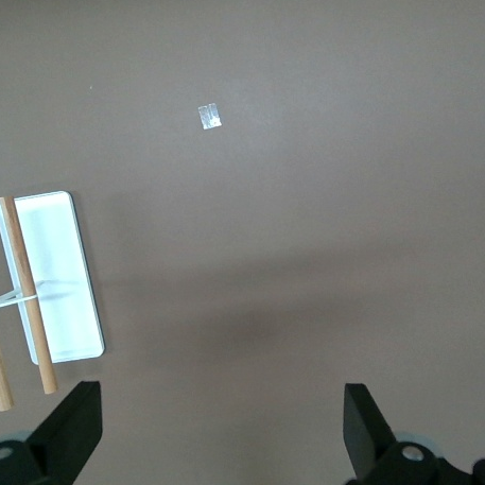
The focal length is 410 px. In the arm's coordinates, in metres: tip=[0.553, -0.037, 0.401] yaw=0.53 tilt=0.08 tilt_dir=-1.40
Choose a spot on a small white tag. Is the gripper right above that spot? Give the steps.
Small white tag: at (210, 119)
Spot straight below the gripper: (251, 230)
Offset right in the image ≈ -0.052 m
Offset up in the image ≈ 0.150 m
Image right, in the arm's axes = (cos(yaw), sin(yaw)) = (cos(0.53), sin(0.53)) = (0.863, 0.506)
Image up, in the arm's axes = (-sin(yaw), cos(yaw)) = (-0.506, 0.863)
Move = offset right × image right + offset up × image up = -0.052 × (0.863, 0.506) + 0.150 × (-0.506, 0.863) = (-0.121, 0.103) m
Goal = tip + move = (0.553, -0.037) + (-0.121, 0.103) = (0.432, 0.066) m
Length of the move = √((-0.121)² + 0.103²) = 0.159 m
Lined up (within 0.02 m)? 0.159 ≥ 0.02, so no
